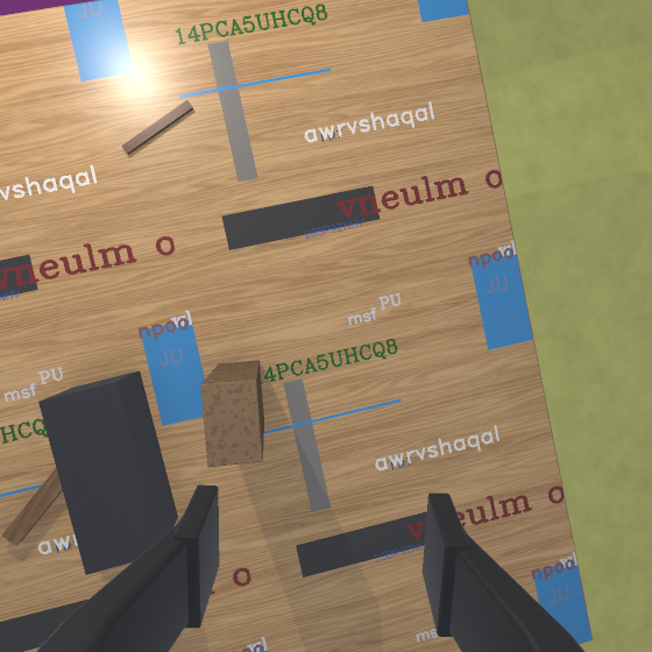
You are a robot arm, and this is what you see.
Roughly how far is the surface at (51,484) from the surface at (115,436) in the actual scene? roughly 11.3 centimeters
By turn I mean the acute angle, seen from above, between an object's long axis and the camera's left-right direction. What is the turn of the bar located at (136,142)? roughly 36 deg
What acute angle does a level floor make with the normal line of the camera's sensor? roughly 84 deg
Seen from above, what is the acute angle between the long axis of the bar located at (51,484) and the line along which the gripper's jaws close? roughly 53 deg
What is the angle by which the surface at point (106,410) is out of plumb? roughly 90 deg
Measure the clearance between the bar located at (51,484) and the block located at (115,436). roughly 1.3 centimeters
